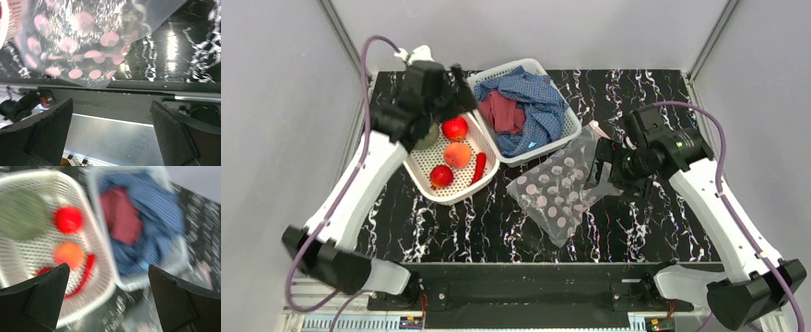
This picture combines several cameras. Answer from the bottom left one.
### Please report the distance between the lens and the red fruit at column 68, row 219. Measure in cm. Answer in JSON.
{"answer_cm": 35.1}

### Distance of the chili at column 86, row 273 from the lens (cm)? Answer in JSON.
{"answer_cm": 40.0}

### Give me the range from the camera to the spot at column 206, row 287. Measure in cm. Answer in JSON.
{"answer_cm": 60.3}

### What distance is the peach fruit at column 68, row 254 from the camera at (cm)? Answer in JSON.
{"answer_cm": 35.2}

